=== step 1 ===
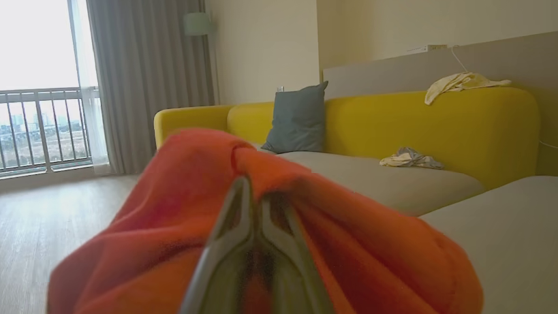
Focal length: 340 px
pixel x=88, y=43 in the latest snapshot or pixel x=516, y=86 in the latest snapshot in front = pixel x=516, y=86 in the latest snapshot
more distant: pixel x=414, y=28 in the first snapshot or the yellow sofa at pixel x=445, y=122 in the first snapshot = pixel x=414, y=28 in the first snapshot
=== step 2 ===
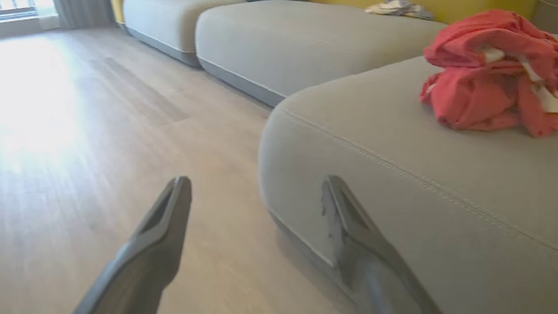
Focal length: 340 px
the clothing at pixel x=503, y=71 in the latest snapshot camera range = 1.4 feet
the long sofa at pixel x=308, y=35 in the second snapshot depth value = 3.5 feet
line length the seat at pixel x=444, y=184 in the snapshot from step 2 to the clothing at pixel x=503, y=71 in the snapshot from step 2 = 0.6 feet
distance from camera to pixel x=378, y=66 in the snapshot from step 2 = 3.0 feet
